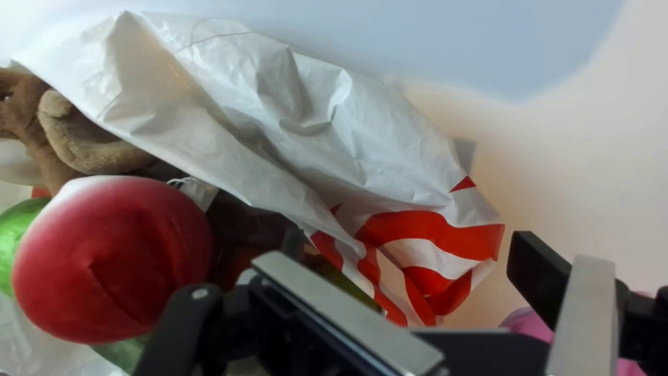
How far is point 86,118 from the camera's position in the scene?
0.695ft

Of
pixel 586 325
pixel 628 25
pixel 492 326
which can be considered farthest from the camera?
pixel 492 326

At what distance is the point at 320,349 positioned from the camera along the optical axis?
92 mm

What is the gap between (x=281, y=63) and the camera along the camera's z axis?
207 millimetres

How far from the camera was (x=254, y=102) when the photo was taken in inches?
7.90

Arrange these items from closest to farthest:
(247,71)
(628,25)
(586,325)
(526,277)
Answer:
(586,325) → (526,277) → (247,71) → (628,25)

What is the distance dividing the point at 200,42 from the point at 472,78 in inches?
6.47

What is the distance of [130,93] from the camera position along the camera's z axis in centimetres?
19.5

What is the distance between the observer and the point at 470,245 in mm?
231

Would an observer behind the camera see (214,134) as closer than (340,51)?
Yes

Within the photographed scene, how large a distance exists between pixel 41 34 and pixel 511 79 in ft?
1.006

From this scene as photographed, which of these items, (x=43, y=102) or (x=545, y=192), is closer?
(x=43, y=102)

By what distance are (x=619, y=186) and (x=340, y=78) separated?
21.7cm

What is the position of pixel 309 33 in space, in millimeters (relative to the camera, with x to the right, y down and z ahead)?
(-17, -97, 239)

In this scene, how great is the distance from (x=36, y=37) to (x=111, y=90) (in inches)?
4.62

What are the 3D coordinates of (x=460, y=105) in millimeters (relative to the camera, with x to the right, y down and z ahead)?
(82, -56, 254)

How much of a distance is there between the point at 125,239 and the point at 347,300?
12.1 centimetres

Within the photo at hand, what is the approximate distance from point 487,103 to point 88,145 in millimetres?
244

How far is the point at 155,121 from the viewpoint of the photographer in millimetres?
199

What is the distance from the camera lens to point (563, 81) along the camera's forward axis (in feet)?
0.795

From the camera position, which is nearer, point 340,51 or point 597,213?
point 340,51

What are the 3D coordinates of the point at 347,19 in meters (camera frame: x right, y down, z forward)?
(0.007, -0.104, 0.233)

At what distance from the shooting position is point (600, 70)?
238 mm
